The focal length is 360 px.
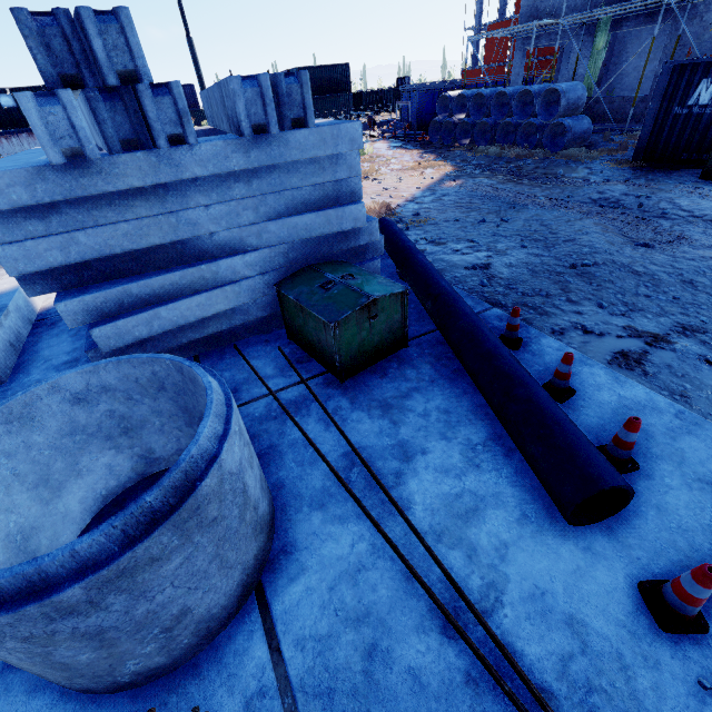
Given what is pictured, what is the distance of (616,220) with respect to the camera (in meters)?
7.25

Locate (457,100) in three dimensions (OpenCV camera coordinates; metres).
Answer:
(5.04, -12.63, 17.61)

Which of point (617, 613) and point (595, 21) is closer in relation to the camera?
point (617, 613)

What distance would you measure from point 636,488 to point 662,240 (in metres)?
5.90

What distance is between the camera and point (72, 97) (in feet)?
9.84

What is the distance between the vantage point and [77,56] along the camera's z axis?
2982mm

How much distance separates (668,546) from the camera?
2.44 m

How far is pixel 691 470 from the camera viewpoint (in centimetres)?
288

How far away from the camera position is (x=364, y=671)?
2053 millimetres

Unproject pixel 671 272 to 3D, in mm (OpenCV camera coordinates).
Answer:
(4859, -1294, 5484)

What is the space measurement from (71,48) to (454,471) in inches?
188

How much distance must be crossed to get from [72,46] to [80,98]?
43.6 inches

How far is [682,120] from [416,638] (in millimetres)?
14430

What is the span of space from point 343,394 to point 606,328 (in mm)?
3475

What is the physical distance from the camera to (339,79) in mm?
38906

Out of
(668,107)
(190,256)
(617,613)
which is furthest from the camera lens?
(668,107)

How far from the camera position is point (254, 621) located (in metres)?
2.30

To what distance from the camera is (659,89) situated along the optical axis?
10094 mm

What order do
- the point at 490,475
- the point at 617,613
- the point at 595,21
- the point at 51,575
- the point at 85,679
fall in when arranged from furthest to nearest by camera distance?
the point at 595,21
the point at 490,475
the point at 617,613
the point at 85,679
the point at 51,575

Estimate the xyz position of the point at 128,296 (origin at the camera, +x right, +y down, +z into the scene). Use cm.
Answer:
(-255, -67, 398)

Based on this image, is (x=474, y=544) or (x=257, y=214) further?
(x=257, y=214)

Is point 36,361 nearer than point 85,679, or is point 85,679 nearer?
point 85,679

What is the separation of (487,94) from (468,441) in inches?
722
